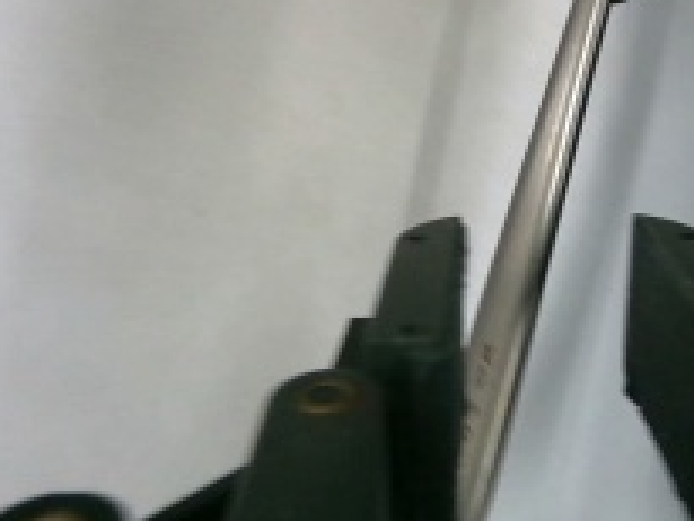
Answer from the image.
The spot at pixel (15, 49) is less than 8.3 cm from camera, true? Return a boolean.
=> false
Compute the depth of the spot at pixel (340, 421) in camera coordinates.
=> 6.9 cm
What's the depth to the spot at pixel (685, 147)?
=> 15.9 cm
